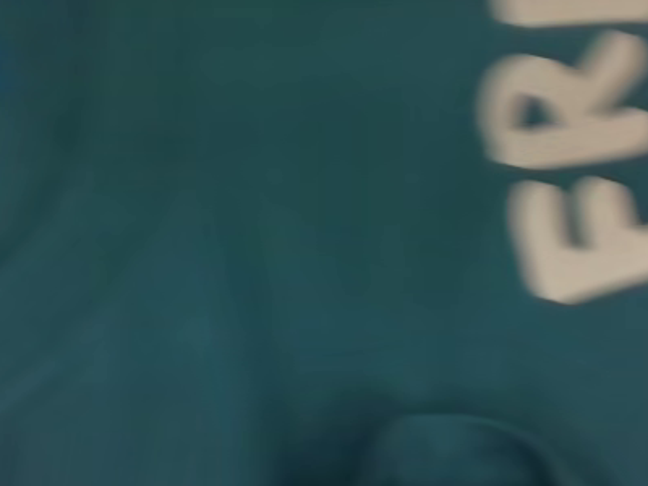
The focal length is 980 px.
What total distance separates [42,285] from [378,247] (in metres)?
0.086

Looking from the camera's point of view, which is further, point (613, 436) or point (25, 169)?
point (613, 436)

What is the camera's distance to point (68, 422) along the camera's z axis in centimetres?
23.6

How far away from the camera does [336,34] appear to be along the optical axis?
0.257 meters

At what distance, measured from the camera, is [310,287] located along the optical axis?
0.837ft

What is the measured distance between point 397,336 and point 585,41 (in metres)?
0.101

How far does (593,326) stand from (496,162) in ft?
0.179

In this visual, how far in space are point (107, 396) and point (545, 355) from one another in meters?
0.120

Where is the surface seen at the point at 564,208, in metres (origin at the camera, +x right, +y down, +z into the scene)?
(0.068, -0.010, 0.279)

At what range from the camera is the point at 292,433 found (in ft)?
0.830

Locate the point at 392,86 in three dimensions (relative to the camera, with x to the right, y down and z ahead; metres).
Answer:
(0.019, -0.042, 0.262)

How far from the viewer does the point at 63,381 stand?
235 mm

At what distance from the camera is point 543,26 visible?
27.7 cm

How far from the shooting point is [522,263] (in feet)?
0.900

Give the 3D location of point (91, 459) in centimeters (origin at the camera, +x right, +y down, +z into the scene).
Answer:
(-5.6, 5.2, 23.7)

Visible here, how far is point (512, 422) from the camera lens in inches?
10.72

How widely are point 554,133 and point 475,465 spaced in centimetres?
9.5

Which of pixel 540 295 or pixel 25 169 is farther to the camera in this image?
pixel 540 295

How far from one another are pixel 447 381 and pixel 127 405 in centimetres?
8.5

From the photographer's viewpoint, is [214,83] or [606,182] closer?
[214,83]

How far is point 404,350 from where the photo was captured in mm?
263
